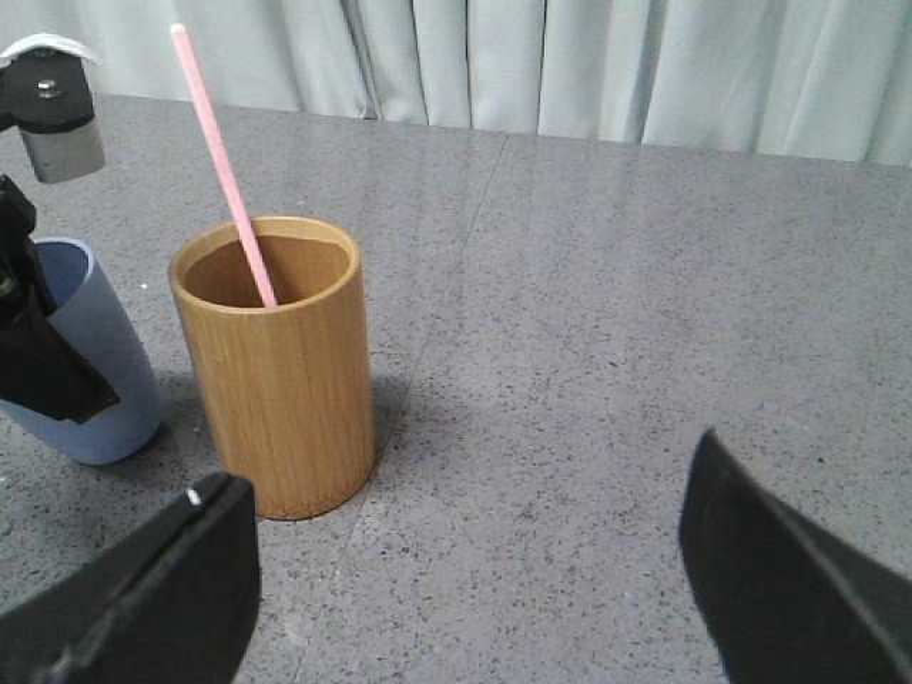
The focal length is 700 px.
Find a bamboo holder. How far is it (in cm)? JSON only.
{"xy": [282, 371], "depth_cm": 29.9}
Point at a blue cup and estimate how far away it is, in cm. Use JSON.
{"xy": [90, 319], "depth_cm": 32.7}
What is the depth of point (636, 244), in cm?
57.2
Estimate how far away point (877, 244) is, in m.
0.575
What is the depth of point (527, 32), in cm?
68.8
